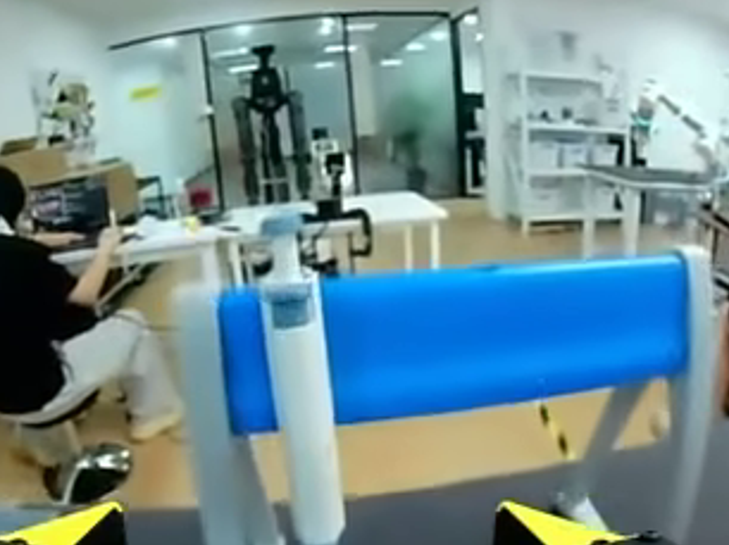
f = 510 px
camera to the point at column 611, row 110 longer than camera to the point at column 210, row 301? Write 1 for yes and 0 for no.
1
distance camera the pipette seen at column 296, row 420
Roughly 0.20 meters
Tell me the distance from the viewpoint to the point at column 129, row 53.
Roughly 5.13 meters
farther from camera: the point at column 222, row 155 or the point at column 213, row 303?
The point at column 222, row 155
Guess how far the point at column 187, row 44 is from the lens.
Roughly 5.18 meters
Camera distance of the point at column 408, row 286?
Roughly 0.24 meters
